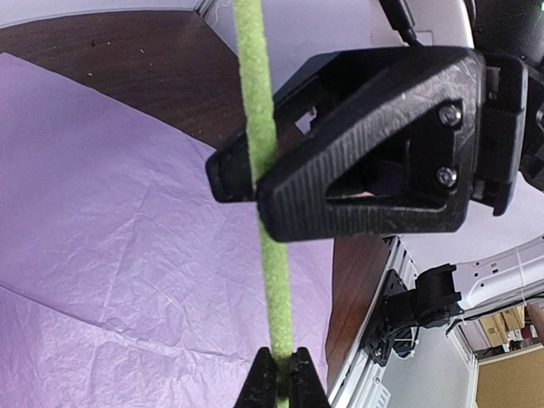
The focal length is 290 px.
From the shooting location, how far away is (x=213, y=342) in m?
0.267

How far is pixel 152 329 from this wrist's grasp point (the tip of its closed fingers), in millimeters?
195

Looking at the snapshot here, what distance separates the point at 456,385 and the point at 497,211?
28.05 inches

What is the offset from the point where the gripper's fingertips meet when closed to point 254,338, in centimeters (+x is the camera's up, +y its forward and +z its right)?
(-8.5, 20.0, -2.8)

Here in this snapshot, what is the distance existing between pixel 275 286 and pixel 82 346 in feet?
0.722

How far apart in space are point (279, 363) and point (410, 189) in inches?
2.95

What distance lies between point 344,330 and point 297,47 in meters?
0.547

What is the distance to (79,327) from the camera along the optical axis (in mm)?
193

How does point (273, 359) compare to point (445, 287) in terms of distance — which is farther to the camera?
point (445, 287)

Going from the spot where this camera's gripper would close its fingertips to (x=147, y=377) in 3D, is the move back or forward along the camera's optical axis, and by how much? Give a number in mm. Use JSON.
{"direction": "forward", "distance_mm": 117}

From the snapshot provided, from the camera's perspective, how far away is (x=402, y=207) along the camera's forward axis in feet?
0.269

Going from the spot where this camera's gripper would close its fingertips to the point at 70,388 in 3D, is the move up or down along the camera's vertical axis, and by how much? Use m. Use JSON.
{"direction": "down", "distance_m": 0.092}

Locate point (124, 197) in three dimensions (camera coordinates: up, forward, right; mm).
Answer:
(16, 277, -166)

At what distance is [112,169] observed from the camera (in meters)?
0.280

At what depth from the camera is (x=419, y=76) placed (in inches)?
2.60

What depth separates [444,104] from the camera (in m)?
0.073

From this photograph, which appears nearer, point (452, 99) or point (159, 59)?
point (452, 99)

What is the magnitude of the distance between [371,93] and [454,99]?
0.090 feet

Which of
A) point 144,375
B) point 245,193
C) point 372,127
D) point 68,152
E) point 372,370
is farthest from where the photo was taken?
point 372,370

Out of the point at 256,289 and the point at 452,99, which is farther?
the point at 256,289

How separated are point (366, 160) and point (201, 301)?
22.8cm

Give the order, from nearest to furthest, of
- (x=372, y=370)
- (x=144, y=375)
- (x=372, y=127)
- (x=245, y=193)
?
(x=372, y=127) < (x=245, y=193) < (x=144, y=375) < (x=372, y=370)

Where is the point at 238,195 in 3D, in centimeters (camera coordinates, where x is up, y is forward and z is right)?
(0.6, 9.4, -1.3)

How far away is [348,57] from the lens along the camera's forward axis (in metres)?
0.104

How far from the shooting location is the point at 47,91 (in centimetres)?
25.2

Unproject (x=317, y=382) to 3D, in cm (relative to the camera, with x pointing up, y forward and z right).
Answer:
(-4.7, 7.0, 1.1)

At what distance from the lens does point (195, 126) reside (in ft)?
1.264
